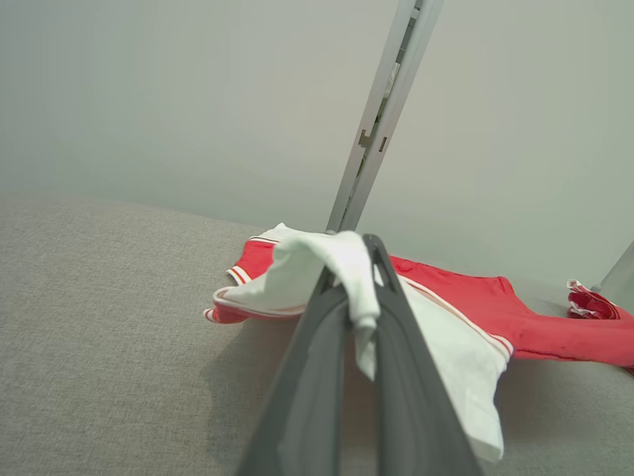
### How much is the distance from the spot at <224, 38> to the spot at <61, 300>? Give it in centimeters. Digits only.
52.0

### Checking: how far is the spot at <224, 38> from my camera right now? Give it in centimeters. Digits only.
58.7

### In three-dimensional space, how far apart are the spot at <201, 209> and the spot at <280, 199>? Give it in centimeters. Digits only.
17.6

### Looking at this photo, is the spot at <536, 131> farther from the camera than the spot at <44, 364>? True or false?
True

